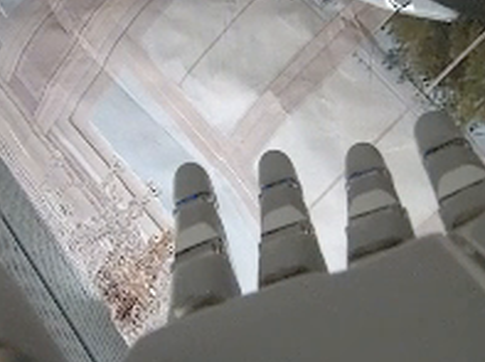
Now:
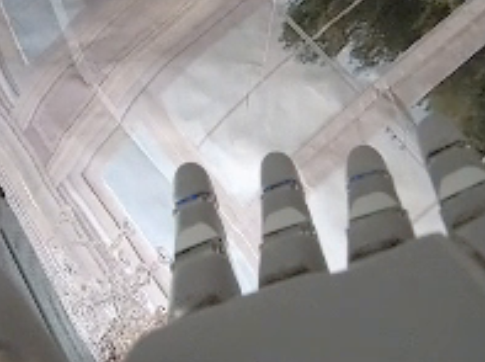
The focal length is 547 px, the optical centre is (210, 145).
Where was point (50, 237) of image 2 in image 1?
[42, 182]
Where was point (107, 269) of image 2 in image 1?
[100, 207]
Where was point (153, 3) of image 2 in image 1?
out of view
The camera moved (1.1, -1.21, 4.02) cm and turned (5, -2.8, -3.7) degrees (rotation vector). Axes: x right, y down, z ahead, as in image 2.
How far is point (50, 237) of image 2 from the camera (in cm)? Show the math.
In image 1: (42, 182)
Lens distortion: small, but non-square pixels can throw off triangulation
Estimated depth ≈ 71.6 cm
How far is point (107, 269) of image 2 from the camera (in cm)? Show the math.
In image 1: (100, 207)
Lens distortion: small, but non-square pixels can throw off triangulation
Estimated depth ≈ 66.9 cm
